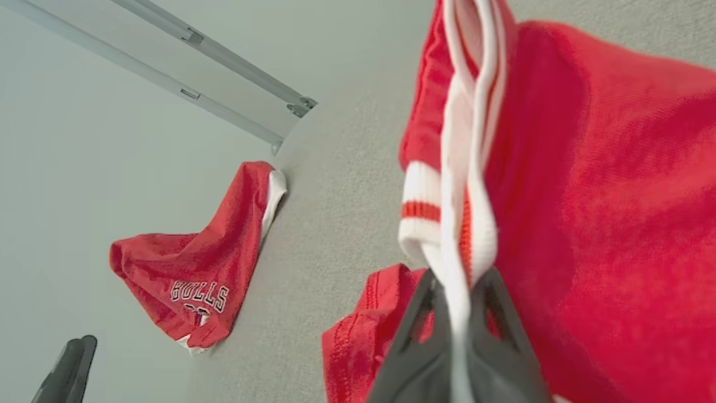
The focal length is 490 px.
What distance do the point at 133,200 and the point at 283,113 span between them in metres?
0.370

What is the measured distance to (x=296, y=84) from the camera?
116.5 centimetres

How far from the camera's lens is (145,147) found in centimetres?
106.0

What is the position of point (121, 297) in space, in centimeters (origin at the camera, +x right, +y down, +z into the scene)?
(-43.8, 18.2, 99.6)

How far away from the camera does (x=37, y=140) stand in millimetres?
985

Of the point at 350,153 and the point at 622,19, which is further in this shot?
the point at 350,153

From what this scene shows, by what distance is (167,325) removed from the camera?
0.608 meters

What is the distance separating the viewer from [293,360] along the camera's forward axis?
0.379 m

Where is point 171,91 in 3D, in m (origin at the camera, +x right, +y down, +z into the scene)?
(-0.373, -0.222, 1.099)

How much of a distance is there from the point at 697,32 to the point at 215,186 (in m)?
1.010

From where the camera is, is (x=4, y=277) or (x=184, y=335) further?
(x=4, y=277)

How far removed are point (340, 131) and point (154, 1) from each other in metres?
0.745

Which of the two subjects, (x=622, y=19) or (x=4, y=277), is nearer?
(x=622, y=19)

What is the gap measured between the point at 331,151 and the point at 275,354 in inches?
7.77

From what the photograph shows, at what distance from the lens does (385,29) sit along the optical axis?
2.930ft

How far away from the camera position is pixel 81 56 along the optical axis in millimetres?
1038

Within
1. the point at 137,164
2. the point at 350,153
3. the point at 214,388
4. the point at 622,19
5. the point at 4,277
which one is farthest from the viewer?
the point at 137,164

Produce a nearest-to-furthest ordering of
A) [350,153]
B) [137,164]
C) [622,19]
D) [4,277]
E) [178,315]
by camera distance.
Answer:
[622,19]
[350,153]
[178,315]
[4,277]
[137,164]

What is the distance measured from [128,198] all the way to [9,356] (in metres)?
0.332

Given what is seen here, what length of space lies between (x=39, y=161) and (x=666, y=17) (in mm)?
1043

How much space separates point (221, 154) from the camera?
3.673ft

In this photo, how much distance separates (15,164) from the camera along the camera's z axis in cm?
96.4

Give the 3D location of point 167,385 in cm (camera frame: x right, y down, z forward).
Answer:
(-36.4, 35.7, 99.8)
